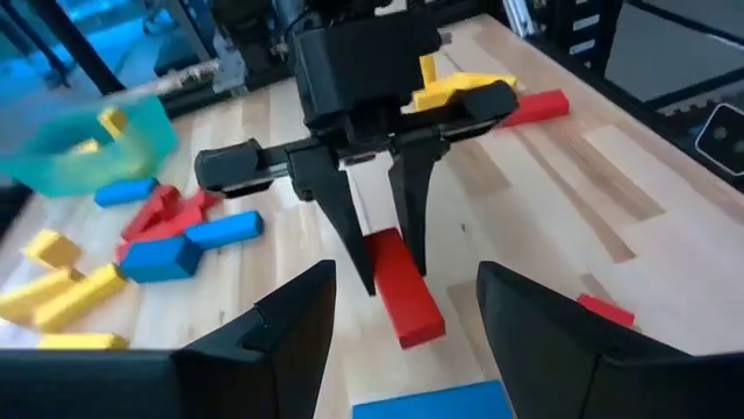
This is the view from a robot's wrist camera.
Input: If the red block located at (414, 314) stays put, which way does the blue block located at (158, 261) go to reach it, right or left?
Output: right
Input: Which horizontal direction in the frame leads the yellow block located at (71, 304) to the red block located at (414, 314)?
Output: right
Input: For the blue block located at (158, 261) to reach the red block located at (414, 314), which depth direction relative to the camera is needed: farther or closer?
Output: closer
